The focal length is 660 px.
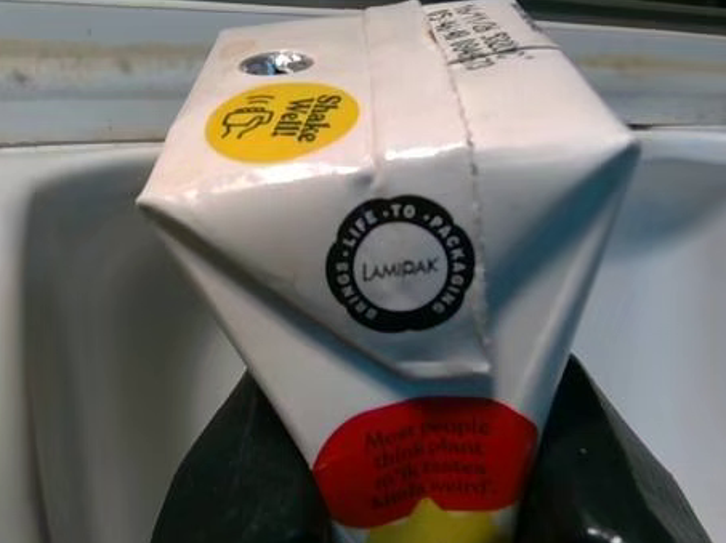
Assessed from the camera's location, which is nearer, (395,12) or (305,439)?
(305,439)

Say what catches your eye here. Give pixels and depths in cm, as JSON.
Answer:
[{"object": "white drink carton", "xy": [393, 252], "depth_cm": 5.8}]

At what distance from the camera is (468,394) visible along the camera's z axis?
61 millimetres

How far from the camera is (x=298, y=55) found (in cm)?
8.4

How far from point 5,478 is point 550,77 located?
0.231ft

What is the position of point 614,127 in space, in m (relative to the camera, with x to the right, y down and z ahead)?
(0.023, -0.013, 0.060)

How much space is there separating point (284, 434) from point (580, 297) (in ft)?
0.103

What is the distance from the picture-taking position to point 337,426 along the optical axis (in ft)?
0.201

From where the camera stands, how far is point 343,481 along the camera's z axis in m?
0.063

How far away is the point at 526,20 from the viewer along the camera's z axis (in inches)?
3.46

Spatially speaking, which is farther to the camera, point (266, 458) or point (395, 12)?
point (395, 12)

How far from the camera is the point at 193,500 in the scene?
0.061 meters

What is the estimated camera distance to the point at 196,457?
2.56 inches

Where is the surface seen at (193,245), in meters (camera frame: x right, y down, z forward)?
(-0.015, -0.002, 0.059)

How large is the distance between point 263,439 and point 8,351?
29 millimetres

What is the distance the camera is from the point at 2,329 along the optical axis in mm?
69

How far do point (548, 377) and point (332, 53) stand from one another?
0.048 meters
